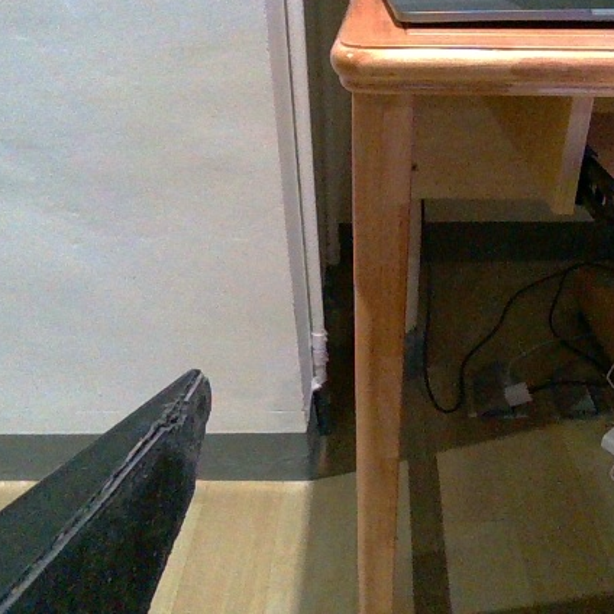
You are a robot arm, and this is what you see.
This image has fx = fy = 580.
the desk leg at pixel (383, 352) lateral offset relative to the gripper: Left by 12 mm.
forward gripper travel left to the desk leg at pixel (383, 352): 277 mm.
